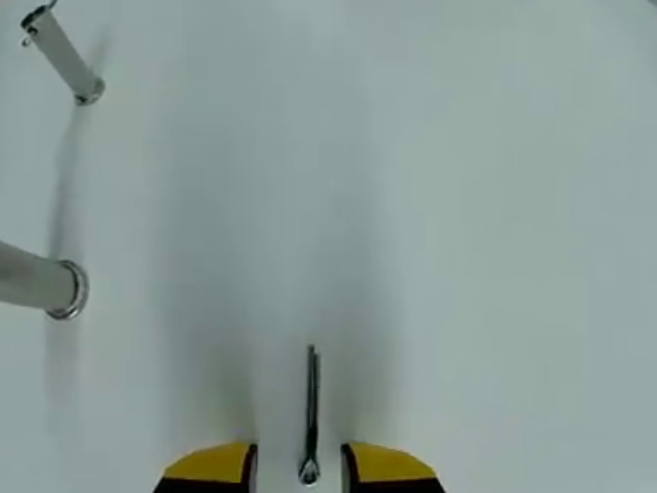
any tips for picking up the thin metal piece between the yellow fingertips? Close gently and keep it centered.
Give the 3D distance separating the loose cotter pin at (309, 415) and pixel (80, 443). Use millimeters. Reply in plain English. approx 97 mm
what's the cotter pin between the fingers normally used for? It goes through a hole in a pin or bolt to keep it from sliding out or a nut from loosening.
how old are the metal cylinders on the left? Can't tell from a photo.
